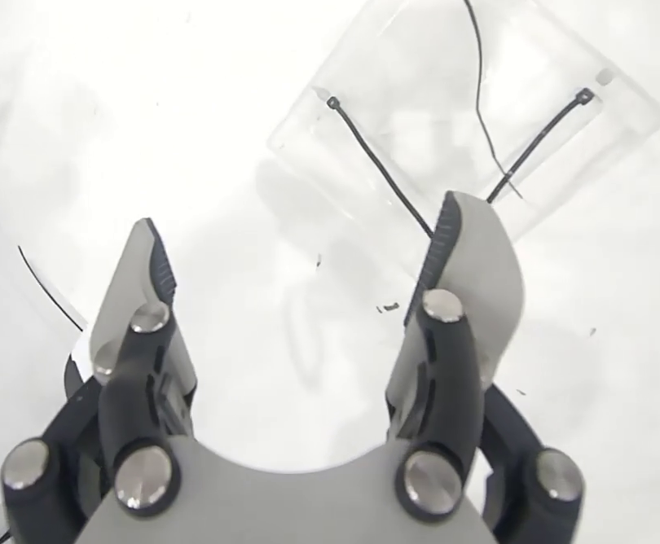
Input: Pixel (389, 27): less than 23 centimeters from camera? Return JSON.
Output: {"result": true}
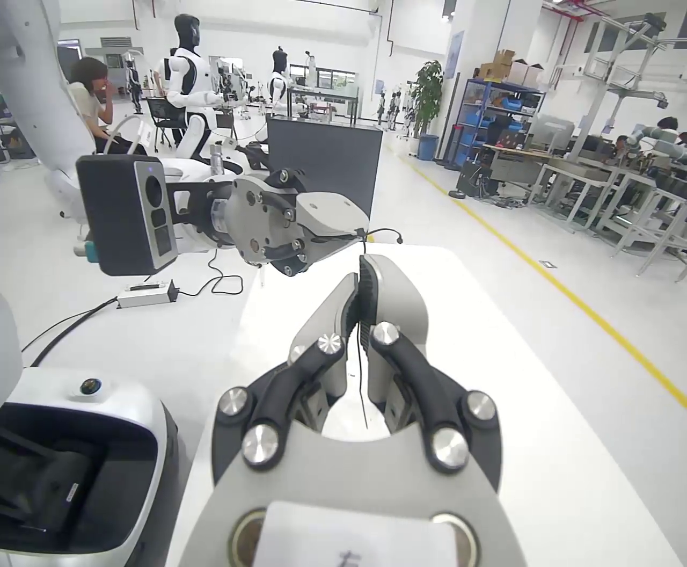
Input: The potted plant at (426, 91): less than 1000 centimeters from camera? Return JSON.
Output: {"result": true}
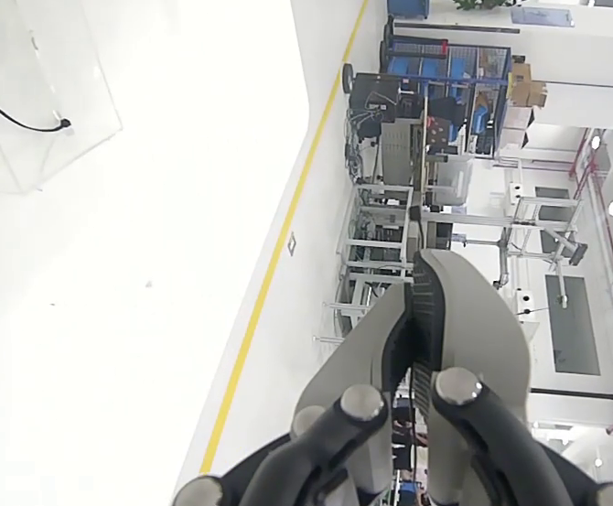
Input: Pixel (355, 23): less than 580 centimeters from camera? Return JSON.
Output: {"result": true}
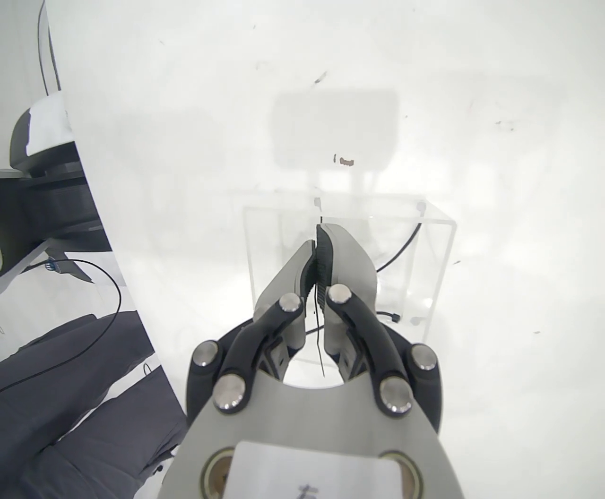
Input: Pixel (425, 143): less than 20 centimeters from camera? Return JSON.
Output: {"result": true}
